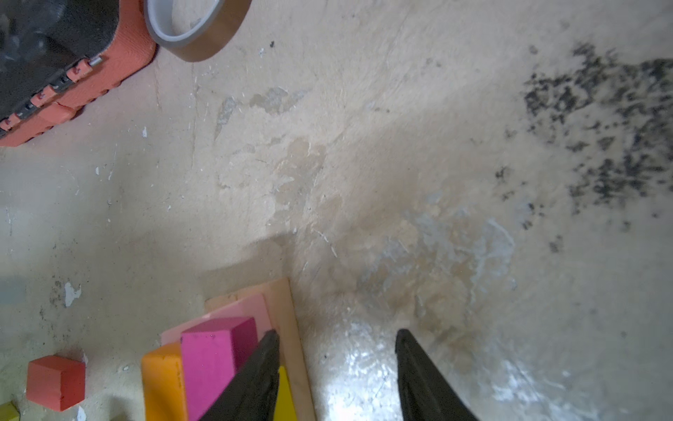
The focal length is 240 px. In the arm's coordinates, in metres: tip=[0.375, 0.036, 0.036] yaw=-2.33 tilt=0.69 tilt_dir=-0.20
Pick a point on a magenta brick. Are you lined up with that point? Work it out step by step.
Magenta brick: at (211, 364)
Where the gripper would land, going straight down: (353, 323)
Offset right in the picture ~ -0.044 m
Offset up in the picture ~ -0.006 m
Picture right, in the arm's axes = (cos(yaw), sin(yaw)) = (cos(-2.33), sin(-2.33)) = (-0.688, -0.725)
Picture up, in the arm's axes = (-sin(yaw), cos(yaw)) = (0.725, -0.688)
Move = offset right * picture right + offset up * picture up = -0.044 * (-0.688, -0.725) + (-0.006) * (0.725, -0.688) = (0.026, 0.036) m
New position = tip + move = (0.375, 0.036) + (0.026, 0.036) = (0.401, 0.072) m
Length of the move = sqrt(0.026**2 + 0.036**2) = 0.044 m
Lined up (within 0.02 m)? 0.044 >= 0.02, so no
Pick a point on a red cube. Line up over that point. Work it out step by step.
Red cube: at (56, 382)
Where the gripper would land, going straight down: (353, 323)
Offset right in the picture ~ -0.249 m
Offset up in the picture ~ -0.070 m
Picture right, in the arm's axes = (cos(yaw), sin(yaw)) = (cos(-2.33), sin(-2.33)) = (-0.688, -0.725)
Picture up, in the arm's axes = (-sin(yaw), cos(yaw)) = (0.725, -0.688)
Move = offset right * picture right + offset up * picture up = -0.249 * (-0.688, -0.725) + (-0.070) * (0.725, -0.688) = (0.121, 0.229) m
New position = tip + move = (0.375, 0.036) + (0.121, 0.229) = (0.496, 0.265) m
Length of the move = sqrt(0.121**2 + 0.229**2) = 0.259 m
Lined up to begin with (within 0.02 m)? 0.259 >= 0.02, so no
